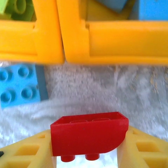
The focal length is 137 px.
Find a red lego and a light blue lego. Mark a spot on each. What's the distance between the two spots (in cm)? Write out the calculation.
Red lego: pixel (89, 136), depth: about 8.0 cm
Light blue lego: pixel (17, 89), depth: about 10.2 cm
Difference across the image: about 5.9 cm
Depth difference = 10.2 - 8.0 = 2.2 cm
Distance = sqrt(difference across the image^2 + depth difference^2) = sqrt(5.9^2 + 2.2^2) = 6.3 cm
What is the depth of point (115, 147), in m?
0.080
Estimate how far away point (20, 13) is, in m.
0.104
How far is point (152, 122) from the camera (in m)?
0.115
